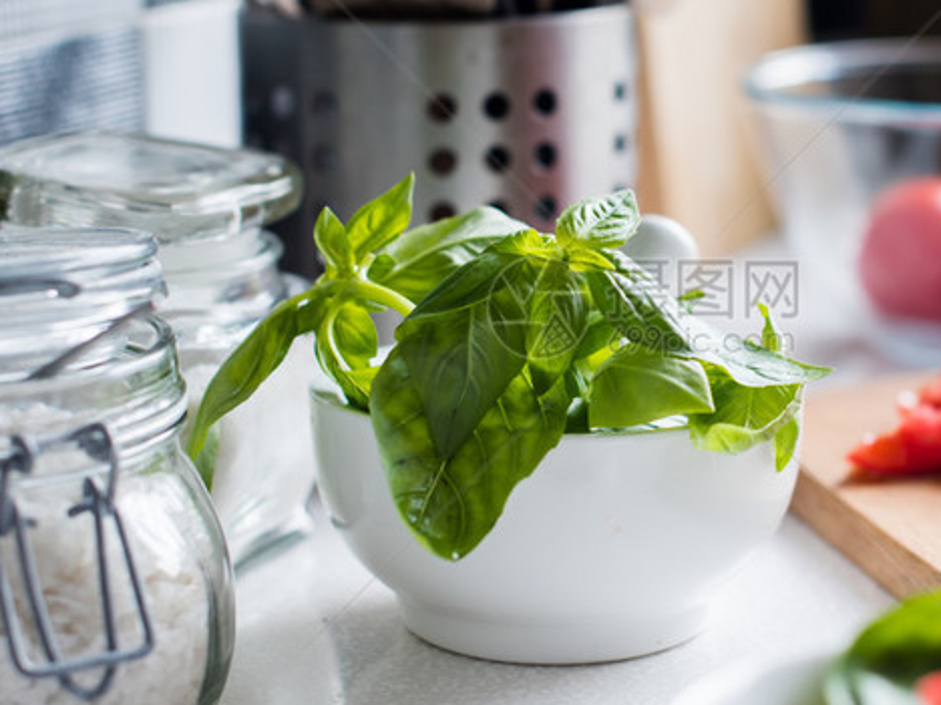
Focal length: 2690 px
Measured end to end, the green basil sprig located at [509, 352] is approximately 14.1 cm.
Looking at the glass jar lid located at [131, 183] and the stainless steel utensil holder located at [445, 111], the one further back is the stainless steel utensil holder.
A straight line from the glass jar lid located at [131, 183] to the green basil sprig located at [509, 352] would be 13.4 cm long.
